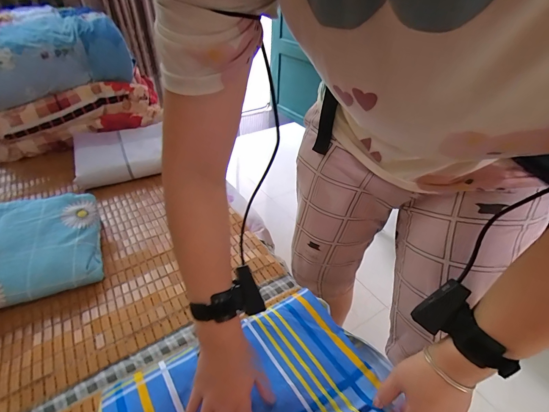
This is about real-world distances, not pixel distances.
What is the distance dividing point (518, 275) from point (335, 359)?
0.866ft

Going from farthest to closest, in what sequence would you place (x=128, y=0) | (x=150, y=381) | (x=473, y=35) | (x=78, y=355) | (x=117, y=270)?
(x=128, y=0) > (x=117, y=270) > (x=78, y=355) > (x=150, y=381) > (x=473, y=35)

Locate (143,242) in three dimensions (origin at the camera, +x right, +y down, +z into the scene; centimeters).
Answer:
(-32.0, 9.0, 66.8)

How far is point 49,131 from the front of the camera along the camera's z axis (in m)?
0.90

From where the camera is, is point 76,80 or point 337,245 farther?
point 76,80

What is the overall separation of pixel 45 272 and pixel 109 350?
205 mm

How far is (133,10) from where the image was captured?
1413 millimetres

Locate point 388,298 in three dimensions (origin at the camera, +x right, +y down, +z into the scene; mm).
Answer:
(417, 346, 1060)

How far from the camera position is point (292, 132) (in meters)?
1.97

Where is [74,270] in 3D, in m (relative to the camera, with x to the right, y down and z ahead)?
(-0.397, 0.128, 0.531)

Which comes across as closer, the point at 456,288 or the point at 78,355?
the point at 456,288

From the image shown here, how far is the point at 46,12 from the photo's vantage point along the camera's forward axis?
3.510 ft

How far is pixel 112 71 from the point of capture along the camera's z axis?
97.9cm

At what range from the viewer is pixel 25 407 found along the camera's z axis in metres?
0.39

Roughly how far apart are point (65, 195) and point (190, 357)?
0.48 metres

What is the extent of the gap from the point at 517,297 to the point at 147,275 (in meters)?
0.60

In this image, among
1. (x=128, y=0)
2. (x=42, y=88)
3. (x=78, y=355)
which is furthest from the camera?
(x=128, y=0)

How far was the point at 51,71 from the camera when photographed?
858 millimetres

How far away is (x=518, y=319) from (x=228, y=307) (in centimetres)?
30.4

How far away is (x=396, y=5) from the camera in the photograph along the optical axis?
19.2 centimetres

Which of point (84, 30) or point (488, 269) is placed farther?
point (84, 30)

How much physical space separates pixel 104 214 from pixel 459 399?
814 mm

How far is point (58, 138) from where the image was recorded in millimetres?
925
